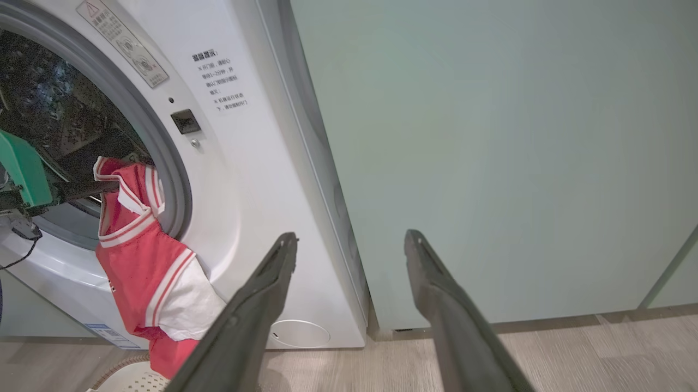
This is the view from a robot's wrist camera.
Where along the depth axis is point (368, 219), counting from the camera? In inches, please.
12.2
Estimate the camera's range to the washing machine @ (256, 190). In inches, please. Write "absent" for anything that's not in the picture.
11.3
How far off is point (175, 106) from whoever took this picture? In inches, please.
10.0
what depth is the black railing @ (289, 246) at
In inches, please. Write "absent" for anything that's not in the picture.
absent
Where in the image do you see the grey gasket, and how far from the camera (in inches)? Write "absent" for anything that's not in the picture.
(158, 141), 11.0 inches
